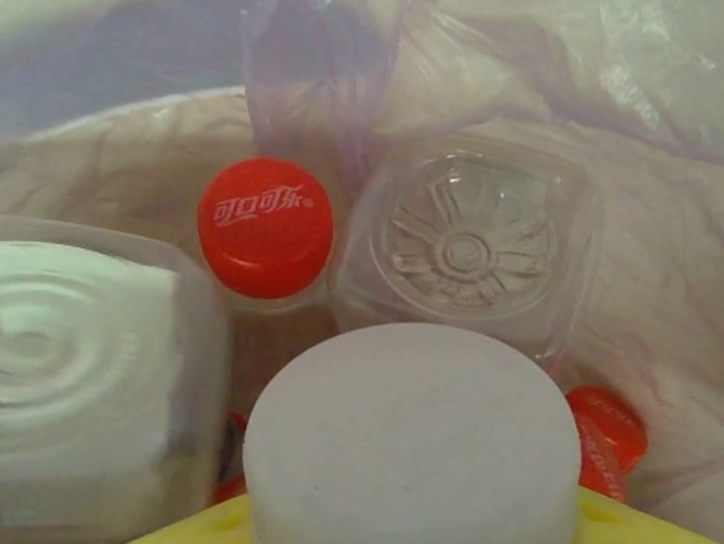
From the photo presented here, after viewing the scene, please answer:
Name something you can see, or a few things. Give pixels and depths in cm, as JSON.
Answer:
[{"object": "red-capped bottle", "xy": [265, 225], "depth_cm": 12.8}]

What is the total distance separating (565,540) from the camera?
0.202ft

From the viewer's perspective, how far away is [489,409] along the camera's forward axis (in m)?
0.068

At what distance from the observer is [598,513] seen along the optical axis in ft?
0.253

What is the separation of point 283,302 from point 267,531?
77 millimetres

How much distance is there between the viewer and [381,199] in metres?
0.129

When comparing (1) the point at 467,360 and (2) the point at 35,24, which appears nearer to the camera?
(1) the point at 467,360

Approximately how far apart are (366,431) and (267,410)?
1.3 centimetres

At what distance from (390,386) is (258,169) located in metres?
0.077

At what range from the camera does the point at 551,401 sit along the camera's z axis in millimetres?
70

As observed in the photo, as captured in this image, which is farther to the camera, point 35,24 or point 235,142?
point 235,142

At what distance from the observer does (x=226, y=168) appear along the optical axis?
133mm

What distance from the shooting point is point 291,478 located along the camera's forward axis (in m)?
0.062

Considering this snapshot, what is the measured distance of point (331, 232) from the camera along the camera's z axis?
0.437ft

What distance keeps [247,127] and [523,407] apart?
0.088 meters

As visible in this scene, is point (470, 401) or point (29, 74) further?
point (29, 74)

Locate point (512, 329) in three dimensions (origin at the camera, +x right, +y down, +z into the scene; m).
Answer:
(0.032, 0.012, 0.122)

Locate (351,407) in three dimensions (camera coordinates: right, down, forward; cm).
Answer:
(-0.1, 1.6, 6.9)
